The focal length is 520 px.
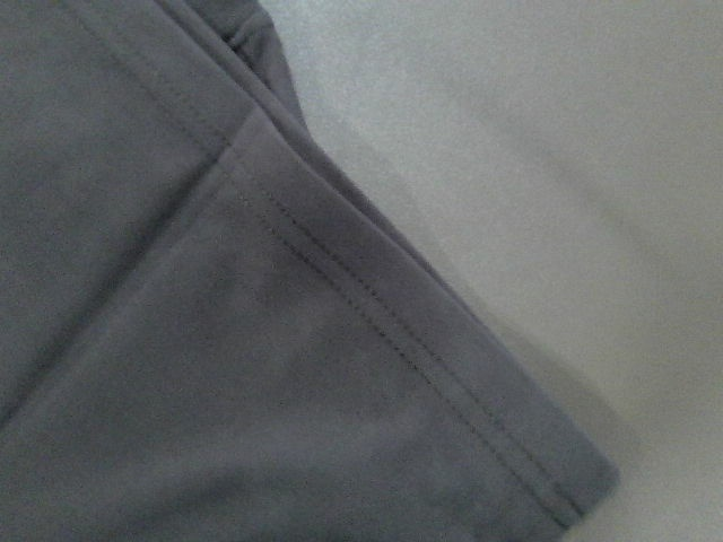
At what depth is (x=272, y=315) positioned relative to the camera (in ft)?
0.494

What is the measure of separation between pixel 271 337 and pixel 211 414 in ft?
0.092

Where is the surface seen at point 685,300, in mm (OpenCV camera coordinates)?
(89, 9, 144)

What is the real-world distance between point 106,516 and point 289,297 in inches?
3.22

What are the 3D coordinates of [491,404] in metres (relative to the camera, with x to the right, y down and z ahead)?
(0.036, 0.037, 0.144)

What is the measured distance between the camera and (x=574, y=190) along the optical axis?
0.147m

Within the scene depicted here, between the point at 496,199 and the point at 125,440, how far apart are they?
0.417 feet

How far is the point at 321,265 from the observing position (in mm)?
150

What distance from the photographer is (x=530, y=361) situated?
146mm

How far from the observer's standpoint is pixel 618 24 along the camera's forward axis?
14.8cm

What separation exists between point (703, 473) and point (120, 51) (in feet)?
0.674

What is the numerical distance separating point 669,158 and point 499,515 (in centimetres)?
10.9

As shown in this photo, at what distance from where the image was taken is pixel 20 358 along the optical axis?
0.505 feet

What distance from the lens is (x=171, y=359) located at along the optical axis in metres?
0.151

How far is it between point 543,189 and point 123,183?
121 mm

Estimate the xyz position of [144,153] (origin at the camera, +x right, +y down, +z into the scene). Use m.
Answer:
(-0.064, -0.034, 0.154)

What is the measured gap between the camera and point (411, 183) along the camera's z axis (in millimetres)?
150

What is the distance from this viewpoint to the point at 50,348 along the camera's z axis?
0.153 metres
